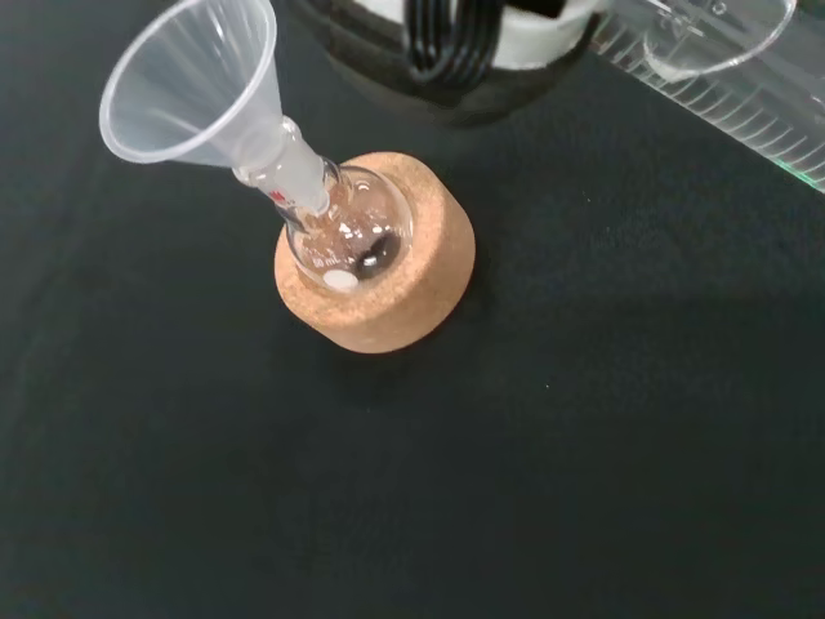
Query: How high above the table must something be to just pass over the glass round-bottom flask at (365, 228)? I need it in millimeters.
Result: Roughly 57 millimeters.
